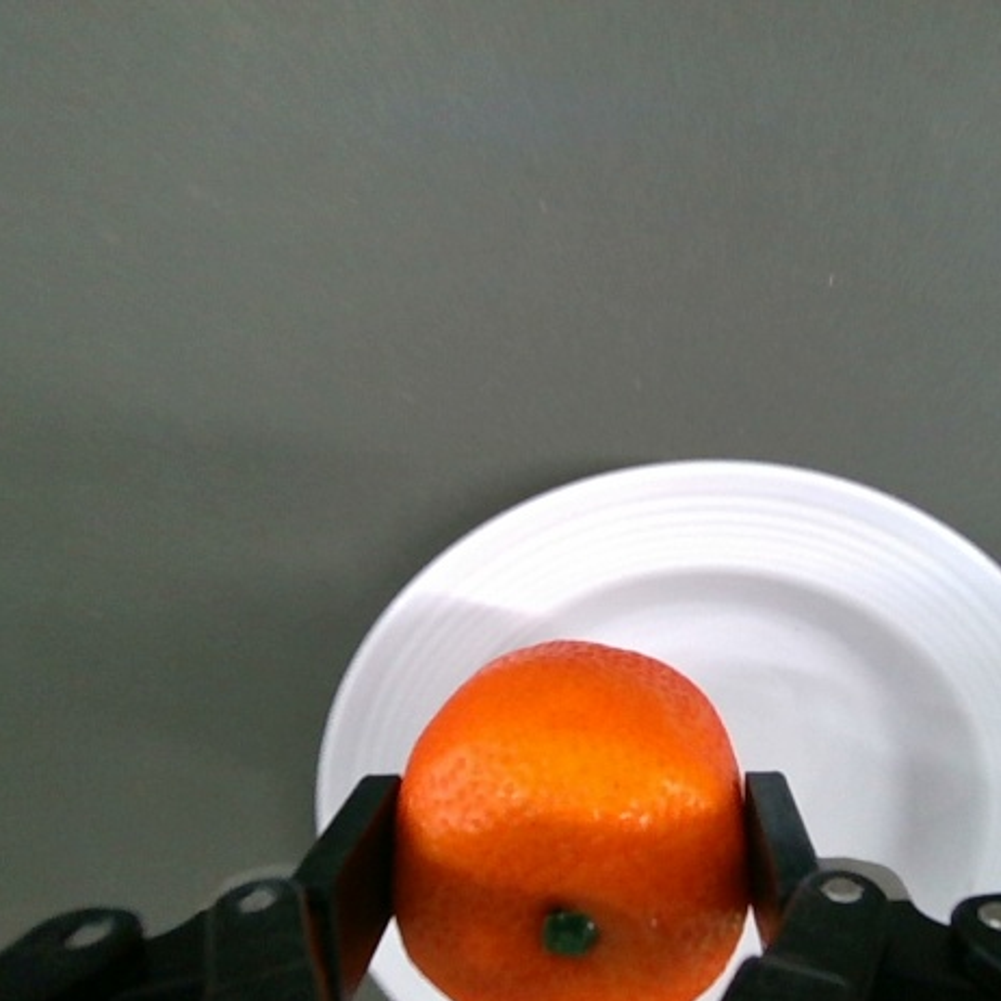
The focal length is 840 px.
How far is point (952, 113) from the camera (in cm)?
21.8
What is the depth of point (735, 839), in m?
0.14
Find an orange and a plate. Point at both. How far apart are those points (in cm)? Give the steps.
Orange: at (570, 867), depth ≈ 13.0 cm
Plate: at (874, 661), depth ≈ 23.8 cm
Difference across the image ≈ 8.0 cm
Depth difference = 23.8 - 13.0 = 10.8 cm
Total distance = √(difference across the image² + depth difference²) = √(8.0² + 10.8²) = 13.4 cm
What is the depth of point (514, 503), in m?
0.25
